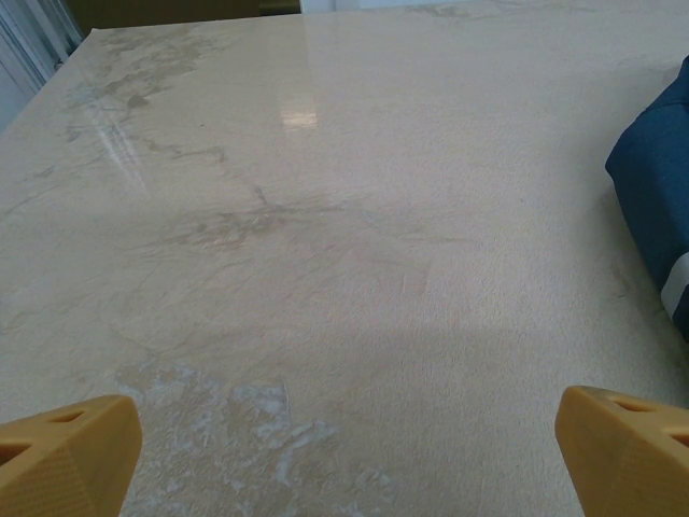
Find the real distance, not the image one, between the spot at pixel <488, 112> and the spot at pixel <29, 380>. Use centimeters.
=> 27.5 cm
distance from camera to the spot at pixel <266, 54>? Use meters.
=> 0.329 m
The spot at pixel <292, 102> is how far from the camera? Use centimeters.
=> 28.4 cm
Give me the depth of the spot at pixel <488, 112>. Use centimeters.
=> 26.1 cm
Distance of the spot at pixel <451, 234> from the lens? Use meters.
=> 0.203 m
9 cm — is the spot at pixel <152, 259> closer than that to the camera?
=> nope
